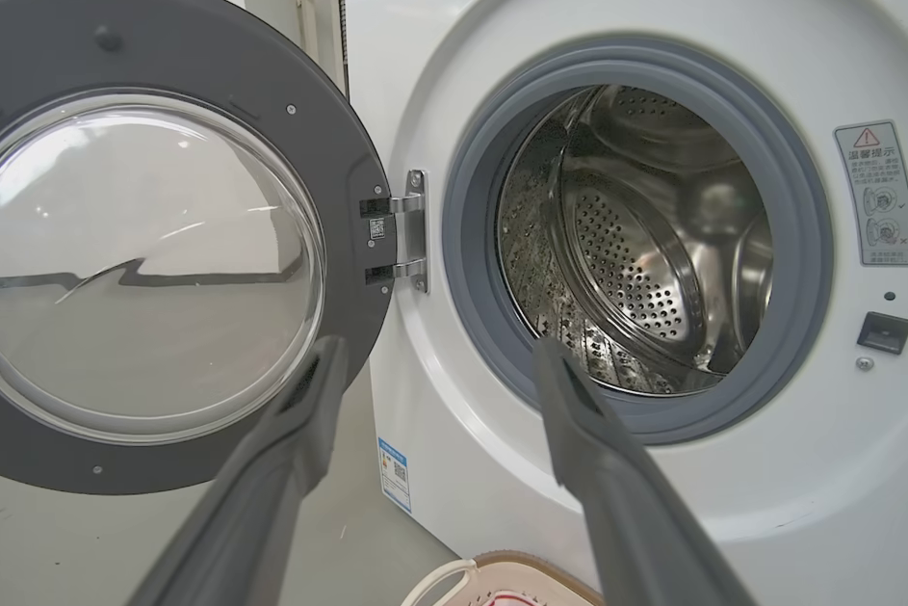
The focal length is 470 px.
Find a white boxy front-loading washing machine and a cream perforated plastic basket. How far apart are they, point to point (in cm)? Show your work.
White boxy front-loading washing machine: at (697, 178), depth ≈ 64.4 cm
Cream perforated plastic basket: at (508, 588), depth ≈ 52.6 cm
Gap in the image plane ≈ 57.0 cm
Depth gap = 64.4 − 52.6 = 11.8 cm
Straight-line distance = √(gap in the image plane² + depth gap²) = √(57.0² + 11.8²) = 58.2 cm
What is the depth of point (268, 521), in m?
0.07
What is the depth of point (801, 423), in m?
0.32
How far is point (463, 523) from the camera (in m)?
0.62
